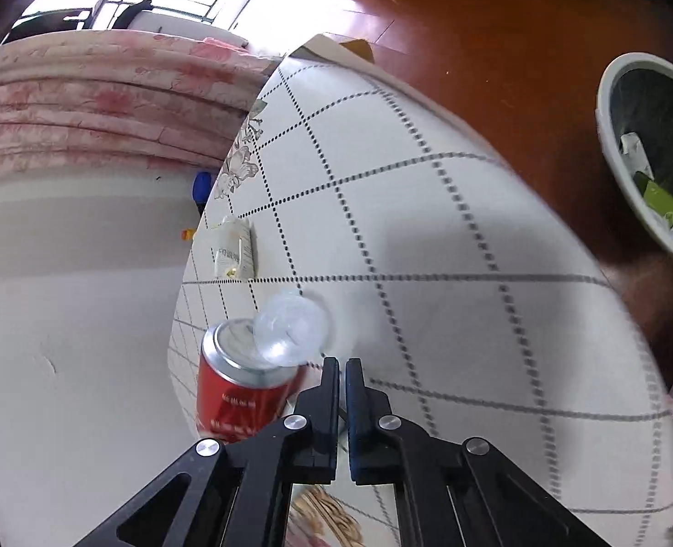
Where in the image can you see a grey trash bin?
(659, 156)

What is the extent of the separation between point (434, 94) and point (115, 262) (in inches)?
39.99

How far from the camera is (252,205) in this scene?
21.1 centimetres

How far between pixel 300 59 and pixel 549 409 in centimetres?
27.6

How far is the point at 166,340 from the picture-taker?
66.2cm

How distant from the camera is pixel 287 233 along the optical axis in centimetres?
18.1

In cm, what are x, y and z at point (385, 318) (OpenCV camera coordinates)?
(2.4, 2.2, 13.4)

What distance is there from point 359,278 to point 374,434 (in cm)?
8.1

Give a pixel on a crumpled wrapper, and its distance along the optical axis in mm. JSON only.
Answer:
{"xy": [234, 253], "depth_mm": 202}

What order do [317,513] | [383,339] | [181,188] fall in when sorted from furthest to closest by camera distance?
[181,188], [317,513], [383,339]

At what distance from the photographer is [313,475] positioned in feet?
0.22

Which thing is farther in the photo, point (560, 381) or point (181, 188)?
point (181, 188)

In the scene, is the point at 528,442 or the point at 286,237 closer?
the point at 528,442

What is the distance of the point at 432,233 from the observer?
119mm

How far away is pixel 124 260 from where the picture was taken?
28.71 inches

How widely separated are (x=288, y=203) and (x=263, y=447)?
148 mm

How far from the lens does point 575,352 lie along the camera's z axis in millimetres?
74

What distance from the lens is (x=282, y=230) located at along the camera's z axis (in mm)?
184

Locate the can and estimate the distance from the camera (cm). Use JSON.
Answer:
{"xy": [242, 381], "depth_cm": 12.8}

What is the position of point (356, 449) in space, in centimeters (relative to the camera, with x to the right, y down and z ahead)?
(0.6, 5.3, 7.4)
